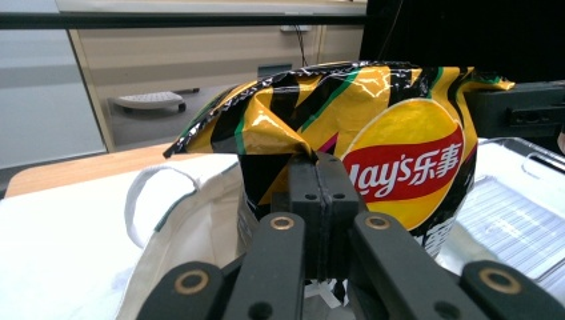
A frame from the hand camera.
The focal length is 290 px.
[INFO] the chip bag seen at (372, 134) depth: 131 mm
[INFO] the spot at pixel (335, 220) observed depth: 78 mm
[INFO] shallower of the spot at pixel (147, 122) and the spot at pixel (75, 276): the spot at pixel (75, 276)
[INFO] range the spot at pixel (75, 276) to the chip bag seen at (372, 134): 310 mm
